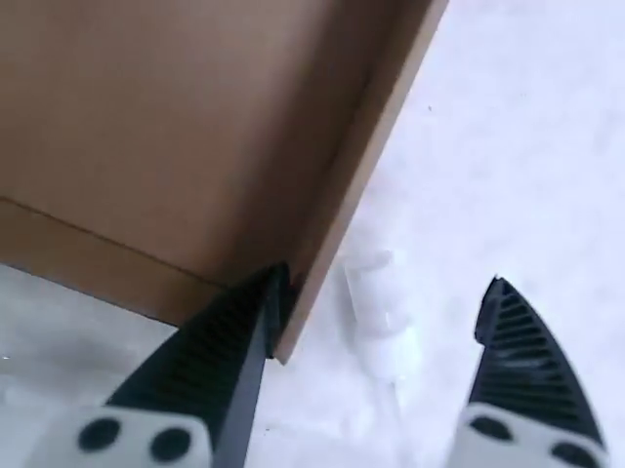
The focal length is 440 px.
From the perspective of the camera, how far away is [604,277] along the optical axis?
0.624 ft

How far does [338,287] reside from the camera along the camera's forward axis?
0.176 m

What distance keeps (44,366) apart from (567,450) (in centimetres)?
16.2

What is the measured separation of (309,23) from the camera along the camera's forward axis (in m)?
0.157

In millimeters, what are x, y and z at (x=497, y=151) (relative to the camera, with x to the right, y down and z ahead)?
(74, -35, 185)

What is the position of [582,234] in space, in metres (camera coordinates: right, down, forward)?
(0.112, 0.000, 0.189)

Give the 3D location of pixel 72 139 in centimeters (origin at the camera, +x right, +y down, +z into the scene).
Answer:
(-8.4, -3.2, 14.8)

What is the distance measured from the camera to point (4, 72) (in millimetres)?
145

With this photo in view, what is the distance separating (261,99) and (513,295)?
104 millimetres

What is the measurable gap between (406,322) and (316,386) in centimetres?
4.6

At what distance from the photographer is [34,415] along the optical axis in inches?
6.16

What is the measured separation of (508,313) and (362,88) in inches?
3.74

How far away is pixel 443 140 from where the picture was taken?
182 millimetres

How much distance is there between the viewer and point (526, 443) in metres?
0.073

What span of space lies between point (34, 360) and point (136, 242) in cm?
5.6

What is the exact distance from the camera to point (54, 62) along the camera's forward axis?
147mm

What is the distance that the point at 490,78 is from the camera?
0.185 m

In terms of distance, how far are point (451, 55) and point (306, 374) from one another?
0.143 metres
